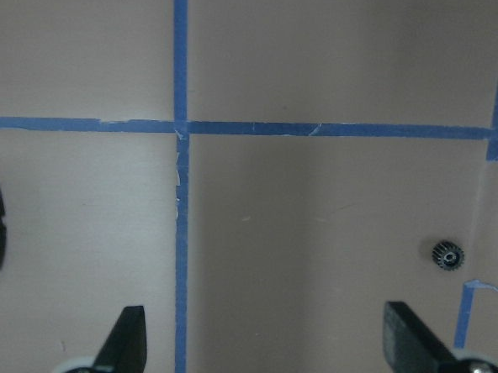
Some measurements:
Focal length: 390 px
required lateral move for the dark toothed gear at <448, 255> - Right.
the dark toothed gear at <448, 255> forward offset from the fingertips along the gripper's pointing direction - 156 mm.
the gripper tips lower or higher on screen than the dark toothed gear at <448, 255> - Lower.
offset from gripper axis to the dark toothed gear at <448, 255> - Right: 164 mm, down: 28 mm.
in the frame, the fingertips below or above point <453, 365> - Above.
